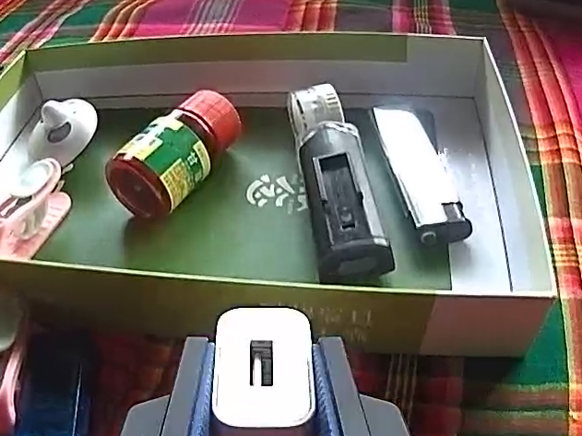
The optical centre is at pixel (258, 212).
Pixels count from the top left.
1. Along the camera axes (x right, y up, z backward), how far is the white lighter-like bar from the camera in each direction? Give signed values in cm.
6.3, 1.4, -21.6
2. If the camera's axes are x right, y up, z backward, what are the coordinates of the white hook relative to the camera, in cm?
-8.7, 3.9, -24.7
3. Determine the 3D coordinates of the red-lidded jar in the camera frame, defined as x right, y up, z backward, and express them in cm.
-3.1, 2.1, -21.3
4. Output the position of the black battery pack relative to the camera: x, y, z in cm, axes x right, y up, z backward.
3.1, 0.3, -19.6
